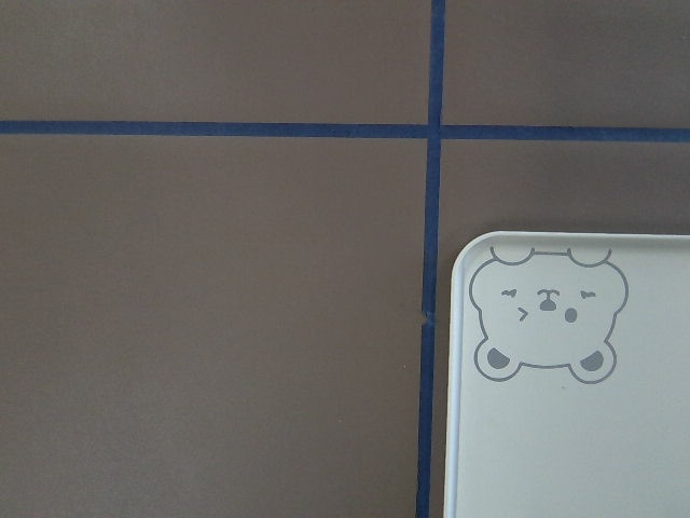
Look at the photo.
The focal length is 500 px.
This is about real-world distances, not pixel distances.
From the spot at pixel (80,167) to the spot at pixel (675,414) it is 47.7 centimetres.
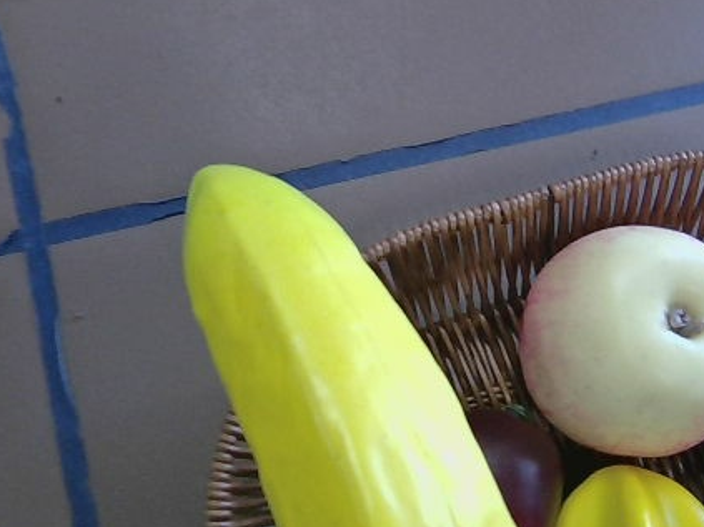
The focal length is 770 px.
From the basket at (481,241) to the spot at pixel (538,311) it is 3.9 centimetres.
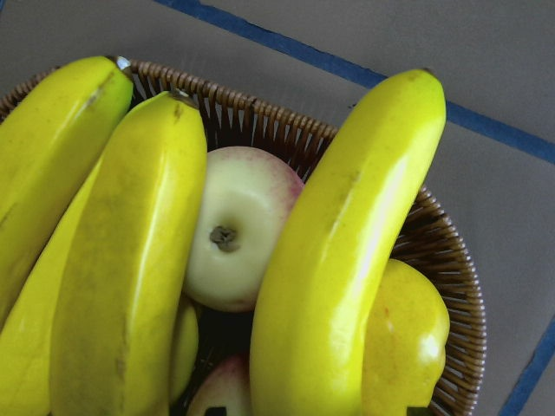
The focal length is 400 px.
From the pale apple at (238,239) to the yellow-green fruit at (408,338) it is 8.1 centimetres.
